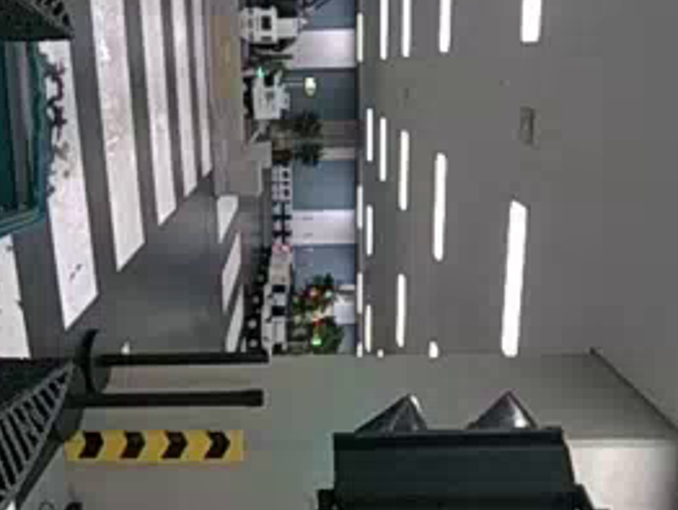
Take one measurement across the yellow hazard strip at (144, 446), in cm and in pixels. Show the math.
True span ≈ 78.5 cm
Opposite edges: (65, 446), (244, 446)
Span in pixels = 244 − 65 = 179 px
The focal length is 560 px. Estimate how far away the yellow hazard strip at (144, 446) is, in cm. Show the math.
Depth = focal length × true span / span in pixels = 560 × 78.5 / 179 = 245.6 cm
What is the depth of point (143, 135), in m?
3.73
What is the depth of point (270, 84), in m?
9.04
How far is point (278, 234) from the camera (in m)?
11.53
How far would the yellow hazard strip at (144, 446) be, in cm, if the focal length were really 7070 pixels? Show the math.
Depth = focal length × true span / span in pixels = 7070 × 78.5 / 179 = 3100.5 cm
